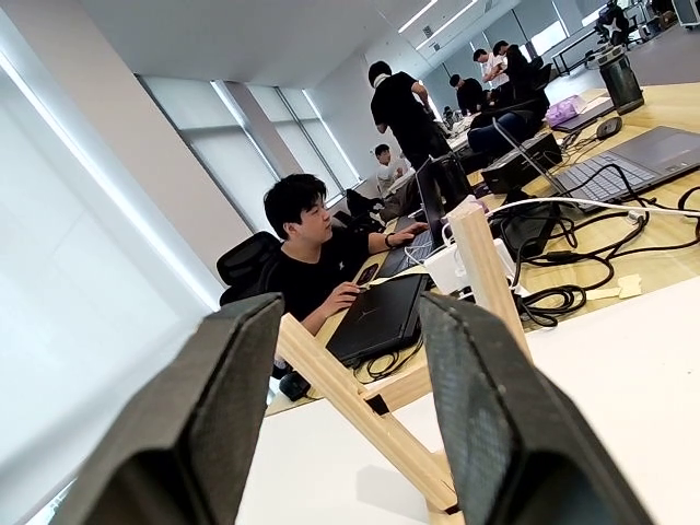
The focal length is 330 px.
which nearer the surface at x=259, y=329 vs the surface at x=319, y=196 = surface at x=259, y=329
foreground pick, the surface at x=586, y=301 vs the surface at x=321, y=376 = surface at x=321, y=376
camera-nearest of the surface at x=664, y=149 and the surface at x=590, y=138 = surface at x=664, y=149
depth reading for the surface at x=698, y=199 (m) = 0.48
